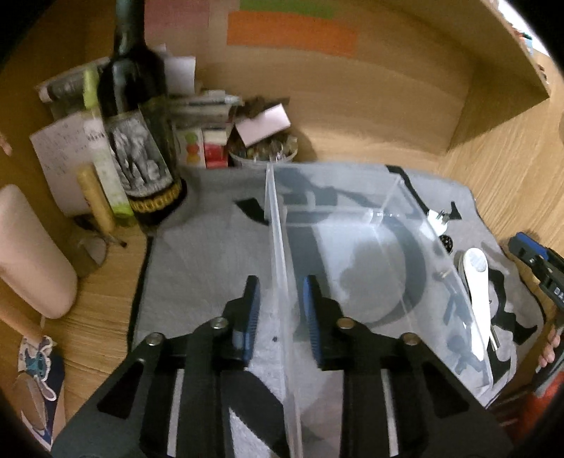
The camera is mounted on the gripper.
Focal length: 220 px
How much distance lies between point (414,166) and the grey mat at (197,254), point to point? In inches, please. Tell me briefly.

Measured point to point, point (414,166) and the grey mat at (197,254) are 20.1 inches apart.

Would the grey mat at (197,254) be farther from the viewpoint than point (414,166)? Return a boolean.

false

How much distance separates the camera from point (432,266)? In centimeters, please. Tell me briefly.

The estimated depth of point (432,266) from the camera is 17.6 centimeters.

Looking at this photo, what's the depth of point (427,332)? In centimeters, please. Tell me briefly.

Point (427,332) is at a depth of 16.6 centimeters.

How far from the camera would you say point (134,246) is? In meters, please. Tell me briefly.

The camera is separated from point (134,246) by 0.224 meters.

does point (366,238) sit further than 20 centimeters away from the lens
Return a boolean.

true

